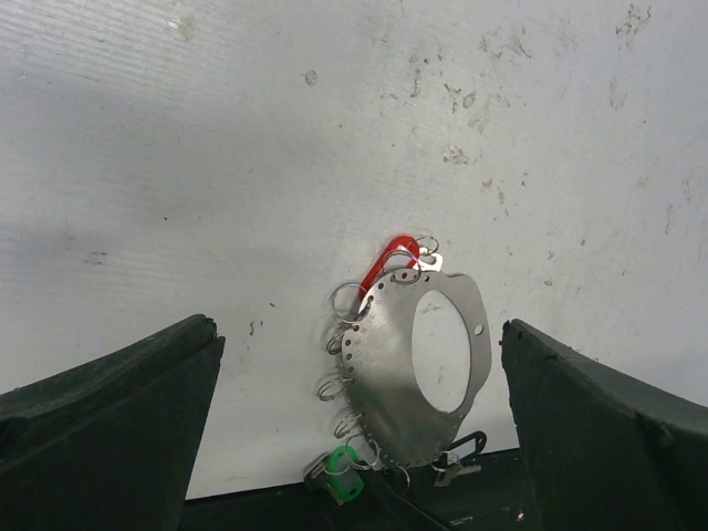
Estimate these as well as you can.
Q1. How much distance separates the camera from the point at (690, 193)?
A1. Roughly 43.1 cm from the viewpoint.

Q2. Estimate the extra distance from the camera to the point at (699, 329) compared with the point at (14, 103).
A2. 35.4 cm behind.

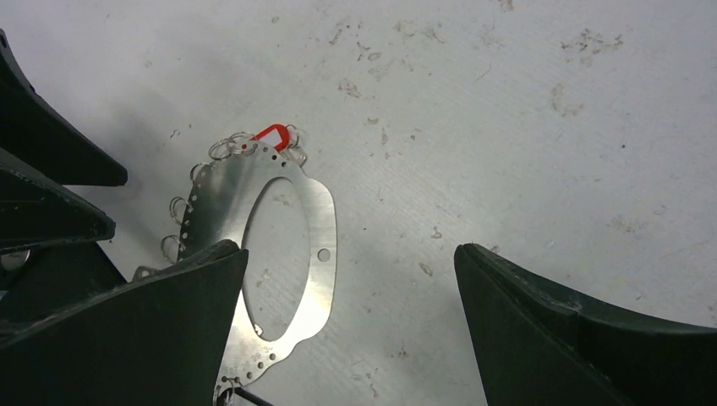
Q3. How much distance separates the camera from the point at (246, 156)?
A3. Roughly 28.6 cm from the viewpoint.

